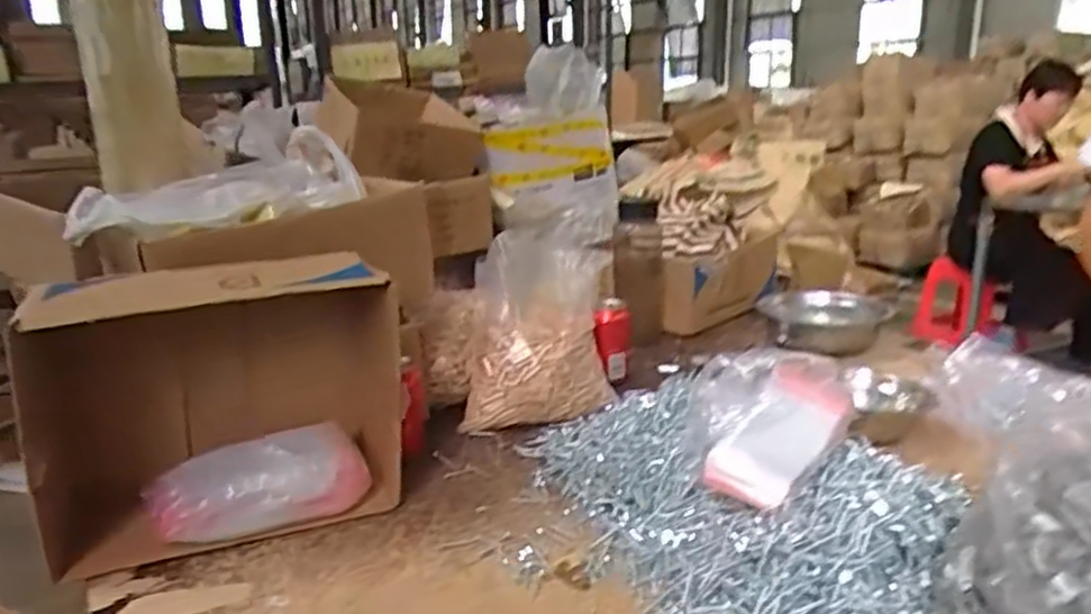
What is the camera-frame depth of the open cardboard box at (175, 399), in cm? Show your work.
Edges: (18, 439), (400, 387)
Physical span across the line of sight ≈ 37.4 cm
Span in the image = √((400 - 18)² + (439 - 387)²) = 386 px
Focal length ≈ 770 px
Distance from the camera = focal length · physical span / span in the image = 770 · 37.4 / 386 = 74.6 cm
